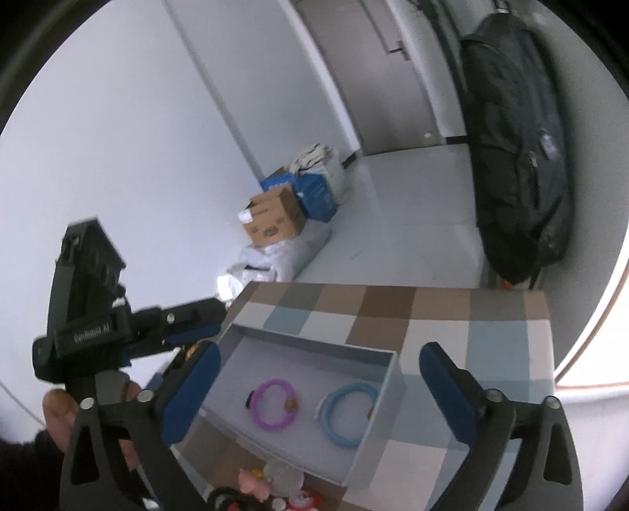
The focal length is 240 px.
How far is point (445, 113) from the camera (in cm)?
161.8
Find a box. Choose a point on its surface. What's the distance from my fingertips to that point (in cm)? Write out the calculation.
Where the fingertips would meet: pixel (323, 340), depth ≈ 12.9 cm
Box: pixel (274, 217), depth ≈ 112.2 cm
Forward = object depth - fingertip depth = 112.2 - 12.9 = 99.3 cm
Right of the fingertips ≈ -22.5 cm
Down from the fingertips ≈ -30.3 cm
Distance = √(forward² + right² + down²) = √(99.3² + (-22.5)² + (-30.3)²) = 106.2 cm
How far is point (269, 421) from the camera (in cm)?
20.6
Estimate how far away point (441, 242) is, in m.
0.94
